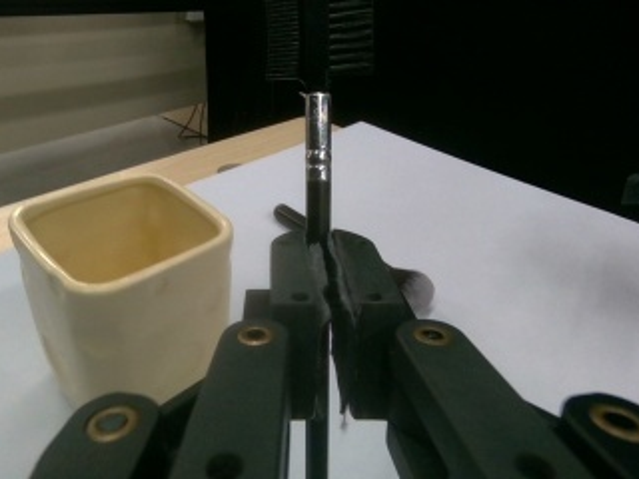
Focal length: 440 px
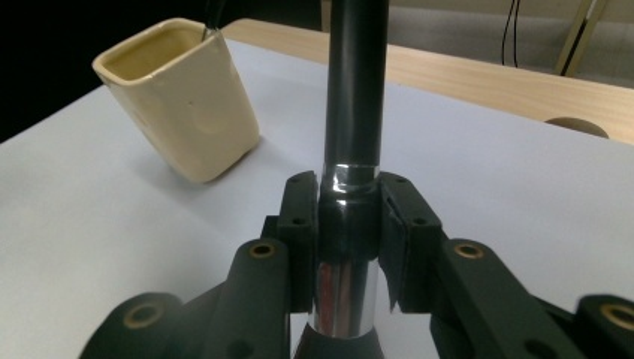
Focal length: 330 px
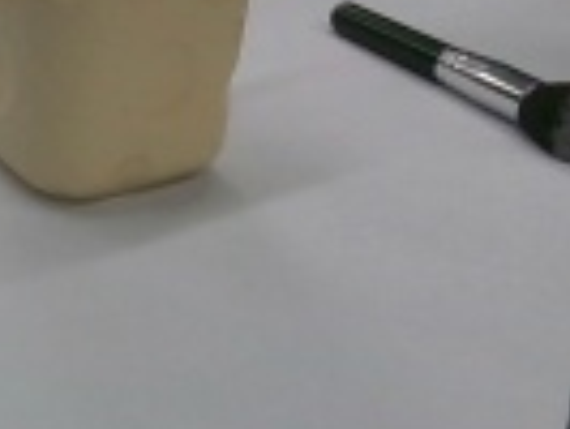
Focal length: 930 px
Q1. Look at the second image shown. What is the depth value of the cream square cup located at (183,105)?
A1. 0.231m.

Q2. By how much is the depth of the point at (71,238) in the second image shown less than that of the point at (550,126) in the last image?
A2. 0.133m.

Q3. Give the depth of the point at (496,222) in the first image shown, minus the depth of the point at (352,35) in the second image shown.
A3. 0.406m.

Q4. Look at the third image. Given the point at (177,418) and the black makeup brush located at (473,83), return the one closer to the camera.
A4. The point at (177,418).

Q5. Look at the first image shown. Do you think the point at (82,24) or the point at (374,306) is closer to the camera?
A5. The point at (374,306).

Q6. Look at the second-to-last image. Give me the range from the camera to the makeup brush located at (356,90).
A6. 0.075m.

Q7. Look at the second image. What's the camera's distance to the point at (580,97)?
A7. 0.299m.

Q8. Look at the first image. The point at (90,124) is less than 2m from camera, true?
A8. Yes.

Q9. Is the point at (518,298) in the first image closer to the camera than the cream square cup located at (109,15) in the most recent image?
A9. No.

